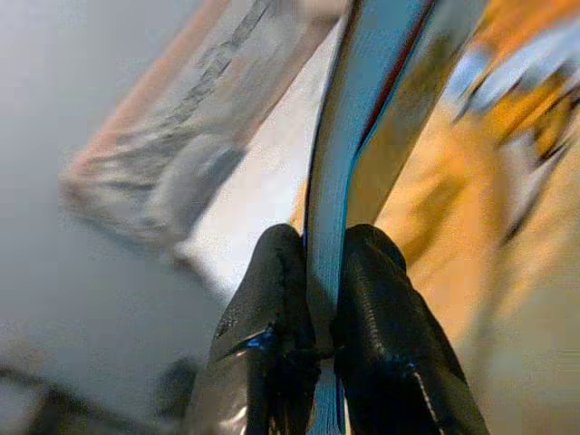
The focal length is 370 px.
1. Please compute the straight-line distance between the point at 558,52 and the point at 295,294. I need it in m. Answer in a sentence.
A straight line from the point at 558,52 to the point at 295,294 would be 0.364 meters long.
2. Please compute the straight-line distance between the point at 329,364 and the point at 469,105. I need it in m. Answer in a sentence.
A straight line from the point at 329,364 to the point at 469,105 would be 0.360 meters long.
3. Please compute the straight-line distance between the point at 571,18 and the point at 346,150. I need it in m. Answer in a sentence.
A straight line from the point at 571,18 to the point at 346,150 would be 0.388 meters long.
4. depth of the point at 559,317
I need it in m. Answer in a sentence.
The point at 559,317 has a depth from the camera of 0.189 meters.
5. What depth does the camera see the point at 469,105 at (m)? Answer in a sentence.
As far as I can tell, the point at 469,105 is 0.359 meters from the camera.
